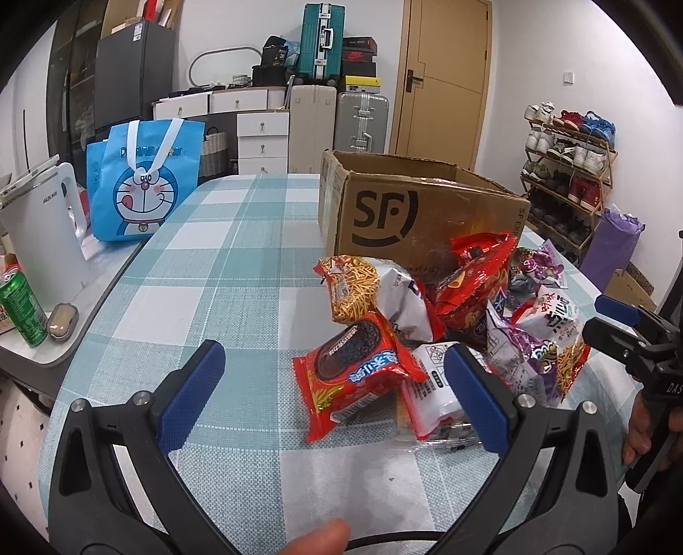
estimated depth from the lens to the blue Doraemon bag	40.2 centimeters
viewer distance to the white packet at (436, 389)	11.7 centimeters
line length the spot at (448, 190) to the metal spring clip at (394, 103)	no metal spring clip visible
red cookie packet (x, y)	(354, 376)
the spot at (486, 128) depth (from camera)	202.3 centimeters
